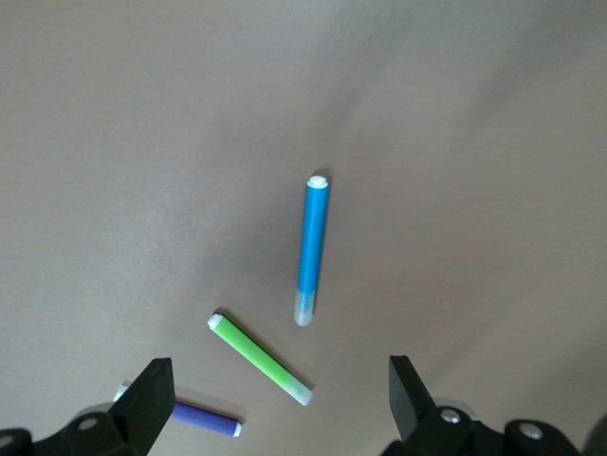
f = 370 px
Prompt: I'd like to know which is nearer the camera: the spot at pixel 371,427 or the spot at pixel 255,135. Reply in plain English.
Response: Pretty sure it's the spot at pixel 255,135.

Prompt: I'd like to know which is nearer the camera: the spot at pixel 487,159 or the spot at pixel 79,417. Reply in plain English.
Response: Pretty sure it's the spot at pixel 79,417.

Prompt: I'd like to know which is nearer the camera: the spot at pixel 531,274 or the spot at pixel 201,40. Reply in plain English.
Response: Pretty sure it's the spot at pixel 201,40.

